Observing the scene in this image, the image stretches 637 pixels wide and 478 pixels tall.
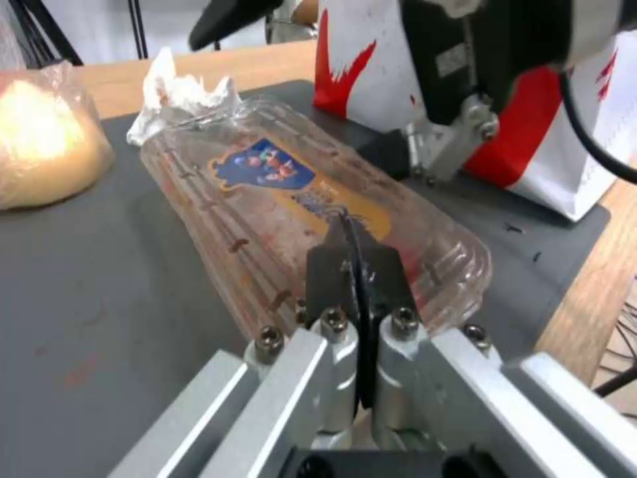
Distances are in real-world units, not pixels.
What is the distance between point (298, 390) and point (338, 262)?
4.9 cm

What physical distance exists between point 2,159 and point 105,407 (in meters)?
0.157

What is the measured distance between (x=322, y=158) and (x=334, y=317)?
0.128 m

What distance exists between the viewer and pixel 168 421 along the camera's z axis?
0.218 feet

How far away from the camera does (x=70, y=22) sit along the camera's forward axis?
204.7 cm

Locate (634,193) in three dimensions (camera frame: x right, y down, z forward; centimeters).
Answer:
(26.9, -3.0, 27.1)

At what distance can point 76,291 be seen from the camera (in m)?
0.169

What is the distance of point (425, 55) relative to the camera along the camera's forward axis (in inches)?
5.04

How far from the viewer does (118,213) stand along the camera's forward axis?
22.0 cm

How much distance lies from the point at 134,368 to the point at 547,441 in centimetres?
14.7

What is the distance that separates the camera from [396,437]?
0.313 ft

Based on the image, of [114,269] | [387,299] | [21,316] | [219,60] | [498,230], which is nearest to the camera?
[387,299]

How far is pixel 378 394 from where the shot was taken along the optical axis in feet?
0.313

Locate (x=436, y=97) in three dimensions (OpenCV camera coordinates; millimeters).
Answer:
(51, -46, 139)

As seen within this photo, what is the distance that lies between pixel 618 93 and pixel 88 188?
0.360 metres

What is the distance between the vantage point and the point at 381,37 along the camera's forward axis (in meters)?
0.271

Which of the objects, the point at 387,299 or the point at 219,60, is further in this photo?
the point at 219,60

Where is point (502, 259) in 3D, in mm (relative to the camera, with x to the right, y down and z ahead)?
(115, 9, 200)

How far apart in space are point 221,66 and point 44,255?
1.390ft

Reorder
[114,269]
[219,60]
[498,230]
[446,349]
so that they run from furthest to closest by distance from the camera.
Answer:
[219,60]
[498,230]
[114,269]
[446,349]

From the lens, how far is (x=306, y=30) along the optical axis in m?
1.810

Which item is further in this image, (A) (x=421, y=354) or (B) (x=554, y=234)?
(B) (x=554, y=234)

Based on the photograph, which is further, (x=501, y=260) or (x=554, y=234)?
(x=554, y=234)
